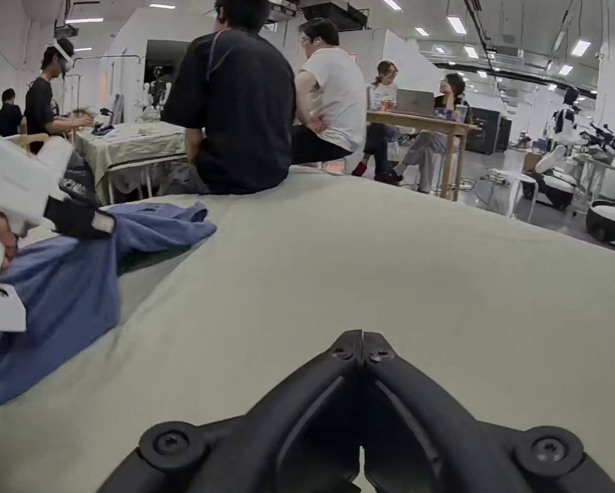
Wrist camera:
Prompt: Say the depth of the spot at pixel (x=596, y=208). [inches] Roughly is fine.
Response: 58 inches

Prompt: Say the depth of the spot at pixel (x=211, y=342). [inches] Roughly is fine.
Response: 12 inches

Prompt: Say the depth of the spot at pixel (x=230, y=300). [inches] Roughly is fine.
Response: 15 inches

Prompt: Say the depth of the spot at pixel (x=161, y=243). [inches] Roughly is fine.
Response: 18 inches

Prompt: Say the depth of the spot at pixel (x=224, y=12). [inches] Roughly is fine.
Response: 26 inches

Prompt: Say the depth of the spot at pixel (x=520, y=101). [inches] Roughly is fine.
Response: 194 inches

